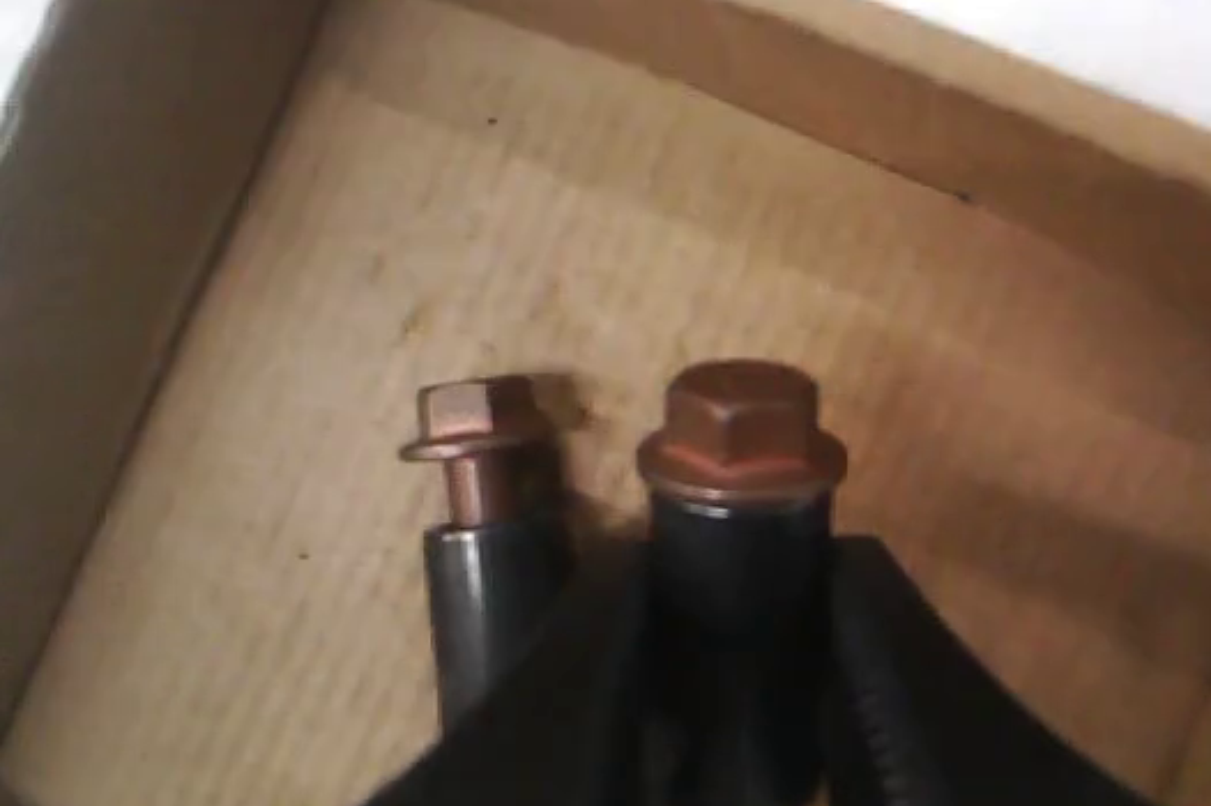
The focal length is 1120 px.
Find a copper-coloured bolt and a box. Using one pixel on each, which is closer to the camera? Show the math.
Copper-coloured bolt: pixel (740, 443), depth ≈ 10.4 cm
Box: pixel (385, 113), depth ≈ 16.9 cm
Depths: 10.4 < 16.9
Answer: copper-coloured bolt
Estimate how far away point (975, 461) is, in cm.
15.2
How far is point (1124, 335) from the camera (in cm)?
15.0
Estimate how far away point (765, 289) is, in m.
0.158
